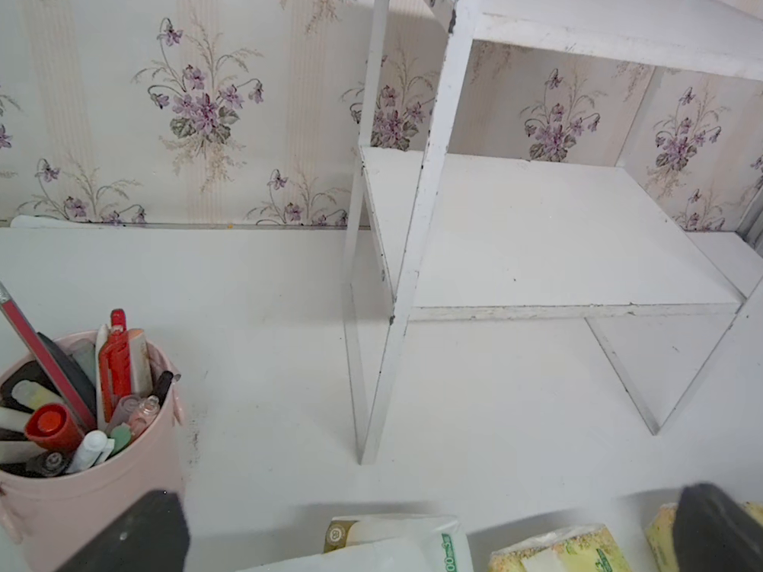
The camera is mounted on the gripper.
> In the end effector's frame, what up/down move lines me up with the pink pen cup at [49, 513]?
Down by 156 mm
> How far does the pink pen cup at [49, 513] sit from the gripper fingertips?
About 274 mm
